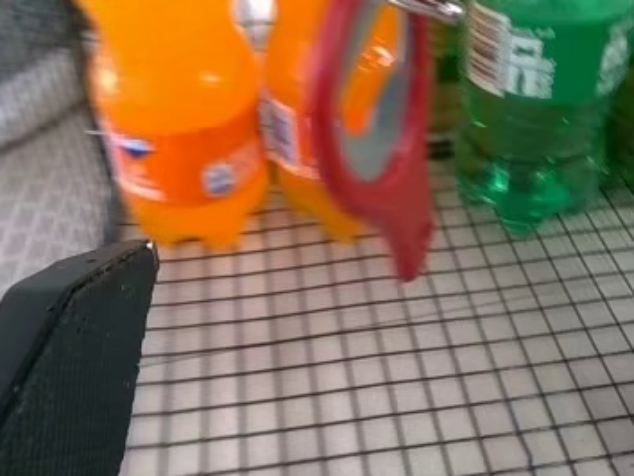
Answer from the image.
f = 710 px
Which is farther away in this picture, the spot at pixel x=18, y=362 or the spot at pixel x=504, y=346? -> the spot at pixel x=504, y=346
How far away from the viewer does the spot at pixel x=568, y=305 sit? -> 29.0 centimetres
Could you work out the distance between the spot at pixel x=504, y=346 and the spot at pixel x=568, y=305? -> 3.7 centimetres
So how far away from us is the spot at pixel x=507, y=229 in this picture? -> 32.7 centimetres
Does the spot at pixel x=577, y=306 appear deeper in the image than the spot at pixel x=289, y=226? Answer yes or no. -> no
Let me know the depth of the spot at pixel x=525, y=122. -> 29.1 centimetres
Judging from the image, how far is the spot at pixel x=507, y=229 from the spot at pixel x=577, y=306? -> 5.4 centimetres
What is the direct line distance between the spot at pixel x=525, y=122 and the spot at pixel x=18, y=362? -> 26.0 centimetres
